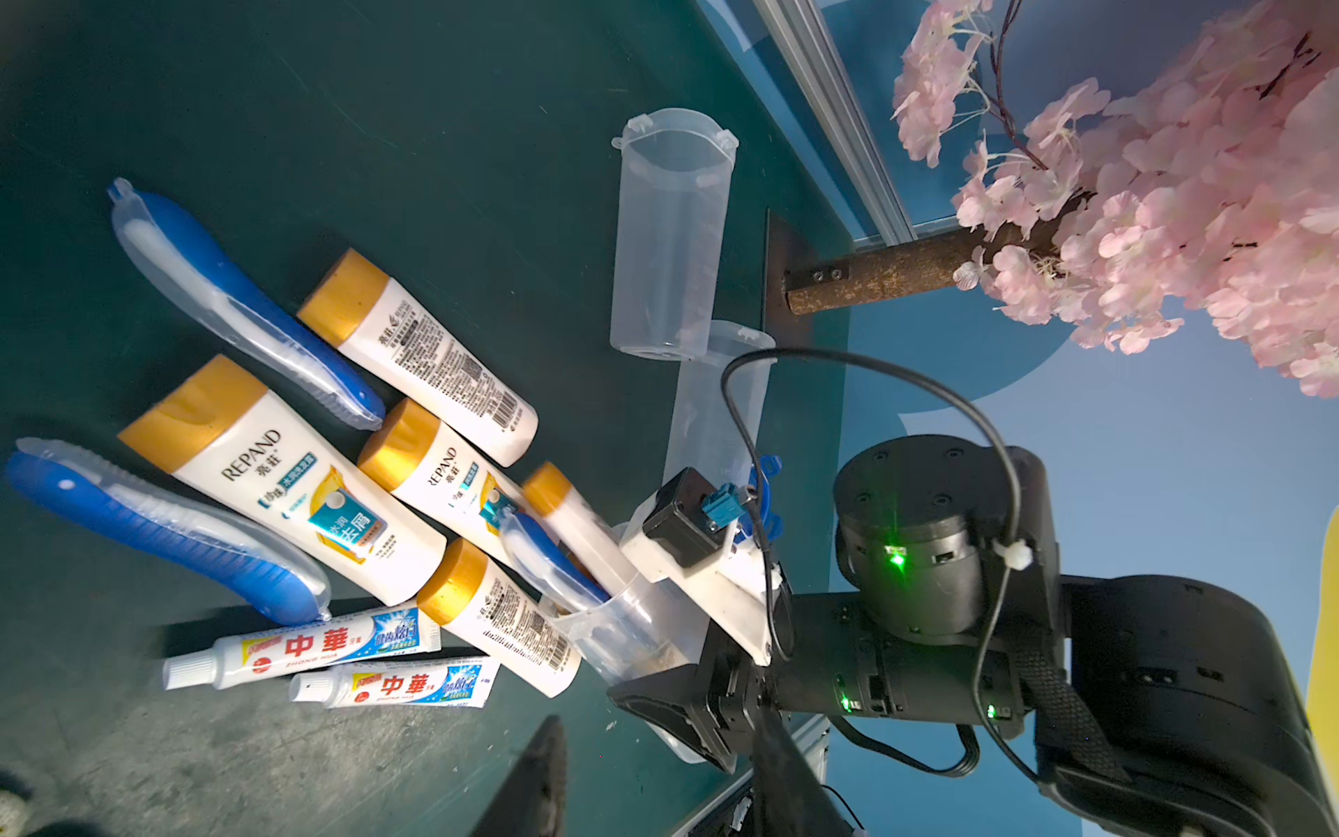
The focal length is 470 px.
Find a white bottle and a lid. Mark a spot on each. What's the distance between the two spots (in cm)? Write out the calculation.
White bottle: pixel (360, 309), depth ≈ 20.5 cm
Lid: pixel (392, 455), depth ≈ 21.8 cm
Difference in the image plane ≈ 6.0 cm
Depth difference = 21.8 - 20.5 = 1.3 cm
Total distance = sqrt(difference in the image plane^2 + depth difference^2) = sqrt(6.0^2 + 1.3^2) = 6.1 cm
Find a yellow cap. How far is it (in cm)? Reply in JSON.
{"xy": [192, 416], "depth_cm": 16.9}
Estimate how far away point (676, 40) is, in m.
0.39
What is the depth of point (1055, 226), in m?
0.40
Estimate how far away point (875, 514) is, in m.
0.18
